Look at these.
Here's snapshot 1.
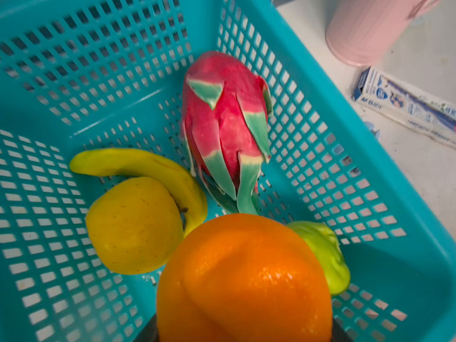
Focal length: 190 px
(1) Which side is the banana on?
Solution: left
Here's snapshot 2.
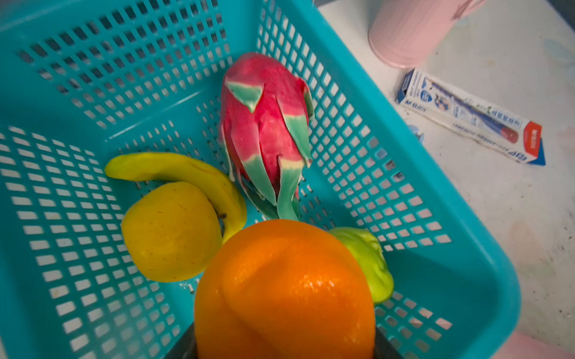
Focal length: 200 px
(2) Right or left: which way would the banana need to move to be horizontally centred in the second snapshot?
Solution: right
